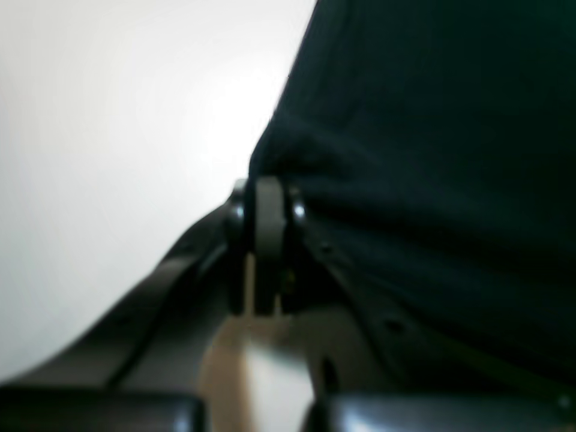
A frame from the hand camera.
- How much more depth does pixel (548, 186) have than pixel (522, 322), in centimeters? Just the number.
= 2.4
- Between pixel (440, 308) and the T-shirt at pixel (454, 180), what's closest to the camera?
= pixel (440, 308)
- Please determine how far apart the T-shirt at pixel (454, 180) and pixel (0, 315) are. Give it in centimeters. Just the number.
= 23.0
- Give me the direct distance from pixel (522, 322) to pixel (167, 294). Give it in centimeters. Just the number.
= 16.1
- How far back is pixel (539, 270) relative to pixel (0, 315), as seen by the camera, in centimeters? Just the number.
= 3.0
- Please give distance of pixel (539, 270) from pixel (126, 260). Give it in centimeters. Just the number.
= 19.8
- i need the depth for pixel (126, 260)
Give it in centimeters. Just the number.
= 15.2
